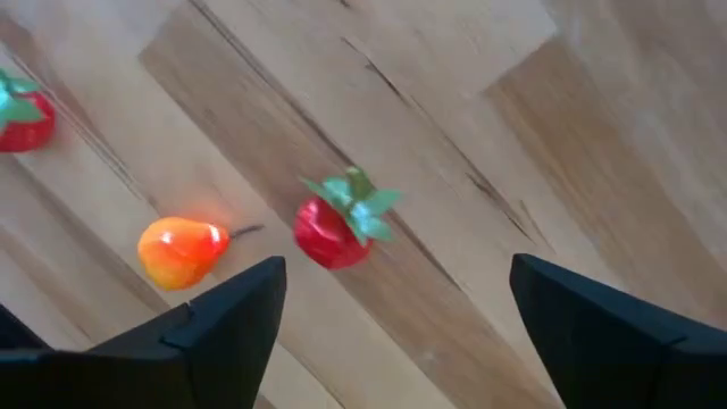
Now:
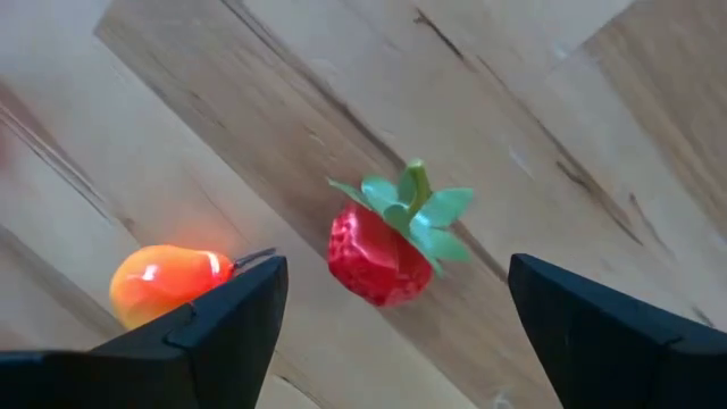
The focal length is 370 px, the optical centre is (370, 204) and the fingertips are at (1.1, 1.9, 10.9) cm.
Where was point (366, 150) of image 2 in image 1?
[329, 156]
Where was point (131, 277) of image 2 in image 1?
[152, 240]
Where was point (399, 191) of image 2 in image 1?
[349, 188]
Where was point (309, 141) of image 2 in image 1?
[289, 147]
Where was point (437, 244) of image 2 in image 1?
[371, 227]
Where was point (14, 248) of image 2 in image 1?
[63, 214]
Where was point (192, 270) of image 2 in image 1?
[198, 238]
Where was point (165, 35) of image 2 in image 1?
[189, 65]
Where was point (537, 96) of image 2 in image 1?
[452, 125]
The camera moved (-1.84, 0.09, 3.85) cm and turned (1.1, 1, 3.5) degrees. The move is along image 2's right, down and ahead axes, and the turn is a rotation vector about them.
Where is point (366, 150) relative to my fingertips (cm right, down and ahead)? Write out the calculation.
Same point in image 1: (329, 156)
Lens distortion: small
Without the rotation = (329, 156) rotated by (-1.1, -1, -3.5) degrees = (320, 166)
Parallax in x = 320 - 366 = -46 px
Pixels from centre = 320 - 370 = -50 px
Depth = (focal length × move right - pixels from centre × move ahead) / parallax = (370 × (-1.84) - (-50) × 3.85) / (-46) = (-680.8 - (-192.5)) / (-46) = -488.3 / (-46) = 10.6 cm
Right of the camera = (x - centre x) × depth / focal length = (366 - 370) × 10.6 / 370 = -0.1 cm
Down from the camera = (y - centre y) × depth / focal length = (150 - 204) × 10.6 / 370 = -1.5 cm
From the fingertips = (right, down, depth) - fingertips = (-0.1, -1.5, 10.6) - (1.1, 1.9, 10.9) = (-1.2, -3.4, -0.3) cm
Would closing now pinch that exact spot? no
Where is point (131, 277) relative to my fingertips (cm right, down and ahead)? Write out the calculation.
Same point in image 1: (152, 240)
Lens distortion: small
Without the rotation = (152, 240) rotated by (-1.1, -1, -3.5) degrees = (146, 261)
Parallax in y = 261 - 277 = -16 px
Pixels from centre = 261 - 204 = 57 px
Depth = (focal length × move down - pixels from centre × move ahead) / parallax = (370 × 0.09 - 57 × 3.85) / (-16) = (33.3 - 219.45) / (-16) = -186.15 / (-16) = 11.6 cm
Right of the camera = (x - centre x) × depth / focal length = (131 - 370) × 11.6 / 370 = -7.5 cm
Down from the camera = (y - centre y) × depth / focal length = (277 - 204) × 11.6 / 370 = 2.3 cm
From the fingertips = (right, down, depth) - fingertips = (-7.5, 2.3, 11.6) - (1.1, 1.9, 10.9) = (-8.6, 0.4, 0.7) cm
Would closing now pinch that exact spot? no
